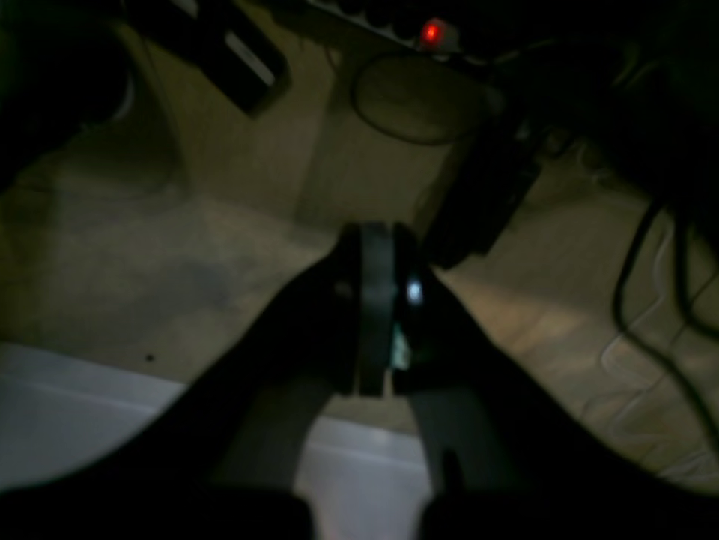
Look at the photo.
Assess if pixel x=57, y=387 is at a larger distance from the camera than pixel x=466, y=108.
Yes.

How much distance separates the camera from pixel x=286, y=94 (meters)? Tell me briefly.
0.795 meters from the camera.

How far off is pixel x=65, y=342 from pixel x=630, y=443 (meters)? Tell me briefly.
About 1.808 meters apart.

